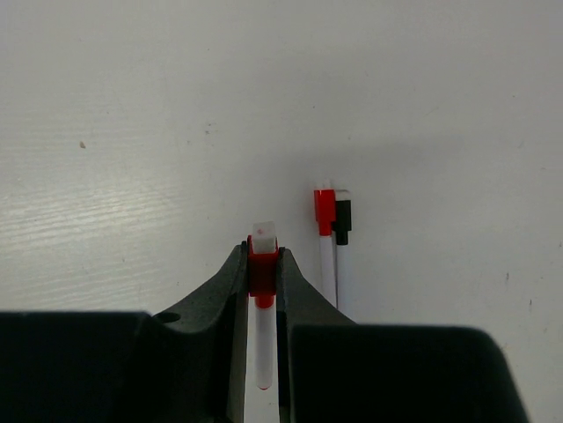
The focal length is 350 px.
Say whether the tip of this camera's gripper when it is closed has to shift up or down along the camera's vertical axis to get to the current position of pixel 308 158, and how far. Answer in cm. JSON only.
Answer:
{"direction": "up", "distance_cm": 5.9}

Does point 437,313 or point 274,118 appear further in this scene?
point 437,313

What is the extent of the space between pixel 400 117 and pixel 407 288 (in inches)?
5.39

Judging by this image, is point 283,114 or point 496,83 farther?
point 496,83

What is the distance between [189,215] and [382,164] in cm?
15.1

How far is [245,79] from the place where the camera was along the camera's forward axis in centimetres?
24.5

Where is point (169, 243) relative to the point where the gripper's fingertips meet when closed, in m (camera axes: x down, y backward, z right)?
(0.003, -0.089, -0.071)

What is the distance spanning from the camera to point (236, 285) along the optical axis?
3.92 inches

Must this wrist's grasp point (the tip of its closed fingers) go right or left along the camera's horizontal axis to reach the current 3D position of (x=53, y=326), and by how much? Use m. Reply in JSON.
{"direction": "left", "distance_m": 0.016}

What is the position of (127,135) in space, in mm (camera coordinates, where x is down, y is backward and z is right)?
(-53, -230, -102)

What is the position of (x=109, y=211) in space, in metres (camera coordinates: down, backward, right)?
(-0.002, -0.230, -0.115)

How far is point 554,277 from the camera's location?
0.31 meters

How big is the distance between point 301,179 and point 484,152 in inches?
6.38

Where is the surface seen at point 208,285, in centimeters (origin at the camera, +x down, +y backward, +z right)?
(2.0, -9.9, -2.1)

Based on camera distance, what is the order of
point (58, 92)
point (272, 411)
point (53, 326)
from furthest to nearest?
point (272, 411), point (58, 92), point (53, 326)

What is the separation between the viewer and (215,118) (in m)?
0.24

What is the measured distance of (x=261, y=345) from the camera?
0.17 meters

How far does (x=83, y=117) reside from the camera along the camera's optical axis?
0.22 metres

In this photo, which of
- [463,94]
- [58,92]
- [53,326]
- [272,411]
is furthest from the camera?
[463,94]

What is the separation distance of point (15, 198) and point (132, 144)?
0.262 feet

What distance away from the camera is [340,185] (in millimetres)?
263

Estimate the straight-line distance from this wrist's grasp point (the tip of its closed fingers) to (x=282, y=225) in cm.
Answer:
10.6

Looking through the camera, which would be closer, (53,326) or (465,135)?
(53,326)

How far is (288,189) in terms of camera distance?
255mm

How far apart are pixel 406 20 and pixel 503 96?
107 mm

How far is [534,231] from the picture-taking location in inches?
11.91

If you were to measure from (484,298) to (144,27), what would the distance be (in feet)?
1.11
